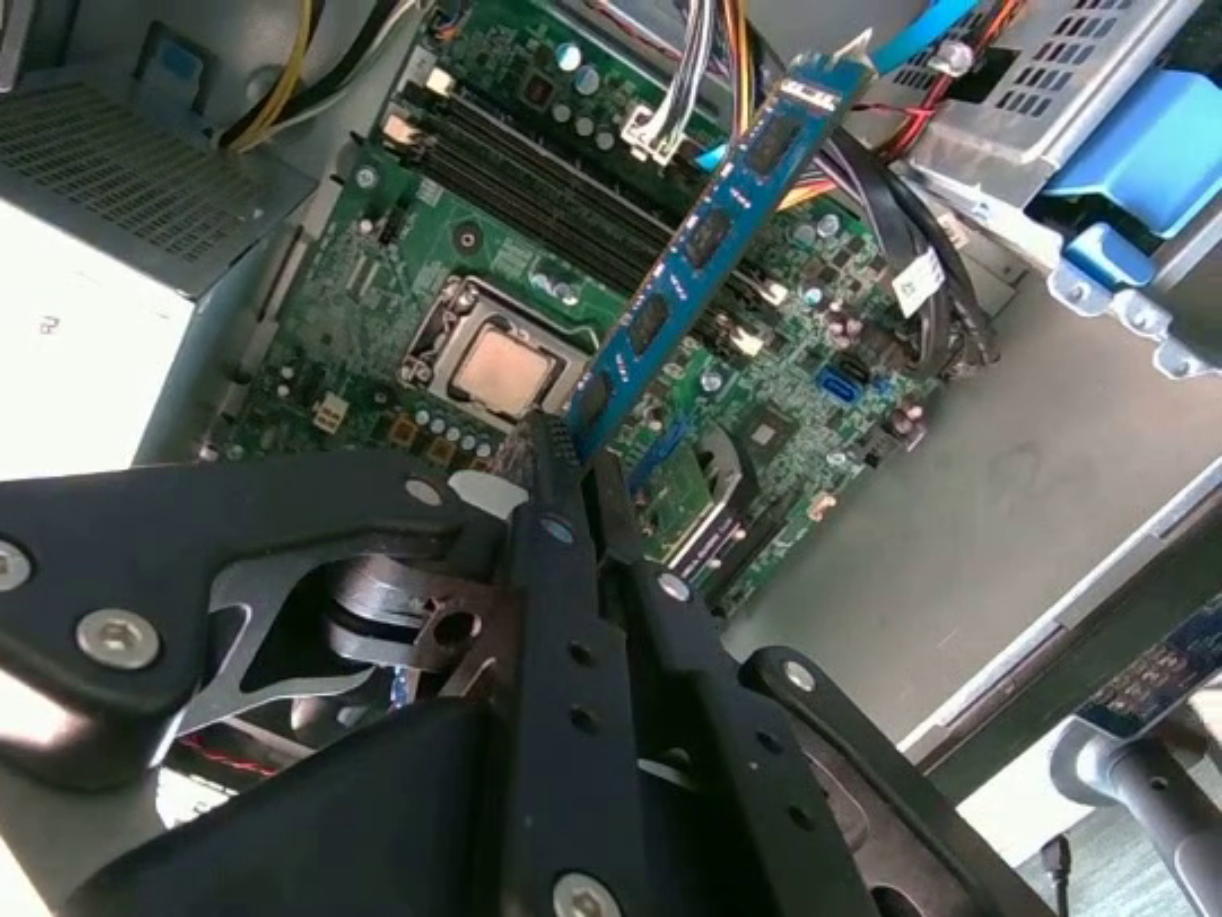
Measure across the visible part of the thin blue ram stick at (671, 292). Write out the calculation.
True size ≈ 7.6 cm
Endpoints: (571, 432), (841, 57)
Size in the image = √((841 - 571)² + (432 - 57)²) = 462 px
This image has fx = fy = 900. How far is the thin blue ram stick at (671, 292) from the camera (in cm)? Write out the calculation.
Distance from the camera = focal length × true size / size in the image = 900 × 7.6 / 462 = 14.8 cm
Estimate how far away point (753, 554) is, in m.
0.403
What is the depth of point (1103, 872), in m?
1.769
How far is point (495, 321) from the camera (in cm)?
35.1
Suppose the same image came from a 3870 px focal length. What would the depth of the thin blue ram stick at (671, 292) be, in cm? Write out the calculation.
Distance from the camera = focal length × true size / size in the image = 3870 × 7.6 / 462 = 63.7 cm
